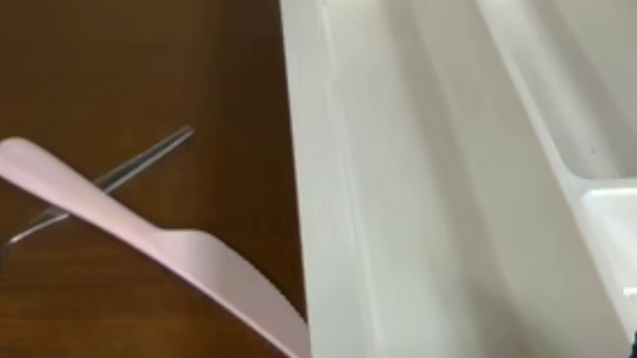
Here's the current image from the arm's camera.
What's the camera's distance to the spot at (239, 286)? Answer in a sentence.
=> I'd estimate 29 cm.
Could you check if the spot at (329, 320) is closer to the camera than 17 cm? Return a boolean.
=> false
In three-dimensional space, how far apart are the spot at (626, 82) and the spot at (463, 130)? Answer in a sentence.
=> My estimate is 9 cm.
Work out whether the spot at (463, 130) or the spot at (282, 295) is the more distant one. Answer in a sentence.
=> The spot at (463, 130) is deeper.
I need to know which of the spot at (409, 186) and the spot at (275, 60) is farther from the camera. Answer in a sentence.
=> That would be the spot at (275, 60).
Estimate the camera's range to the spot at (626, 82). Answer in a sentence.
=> The camera is 36 cm from the spot at (626, 82).
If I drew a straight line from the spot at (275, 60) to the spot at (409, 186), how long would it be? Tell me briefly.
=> Just about 11 cm.
